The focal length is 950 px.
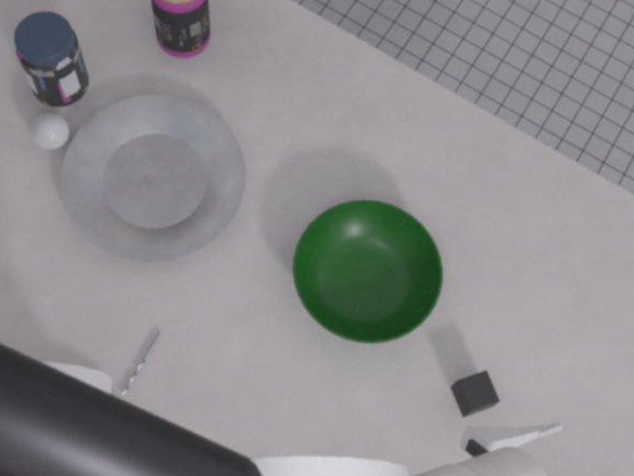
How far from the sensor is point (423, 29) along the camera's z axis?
187.3 centimetres

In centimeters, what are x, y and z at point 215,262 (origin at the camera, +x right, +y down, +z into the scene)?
(-10.8, 2.6, 101.7)

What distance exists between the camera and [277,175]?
1057 millimetres

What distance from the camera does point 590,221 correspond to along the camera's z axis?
1.065 meters

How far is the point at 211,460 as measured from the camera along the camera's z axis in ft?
1.775

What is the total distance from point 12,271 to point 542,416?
1.873ft

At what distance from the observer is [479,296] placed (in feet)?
3.362

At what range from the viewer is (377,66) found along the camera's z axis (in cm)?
111.5

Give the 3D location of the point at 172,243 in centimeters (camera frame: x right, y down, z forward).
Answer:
(-15.3, 0.6, 100.7)

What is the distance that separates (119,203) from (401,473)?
0.557 meters

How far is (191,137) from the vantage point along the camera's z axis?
1.058 meters

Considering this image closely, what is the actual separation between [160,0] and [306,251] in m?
0.306

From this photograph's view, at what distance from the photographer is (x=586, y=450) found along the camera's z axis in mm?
975

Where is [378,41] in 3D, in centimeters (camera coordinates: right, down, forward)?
(12.0, -38.3, 185.6)

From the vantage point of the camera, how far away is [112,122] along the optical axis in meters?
1.051

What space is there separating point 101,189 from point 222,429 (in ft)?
0.953
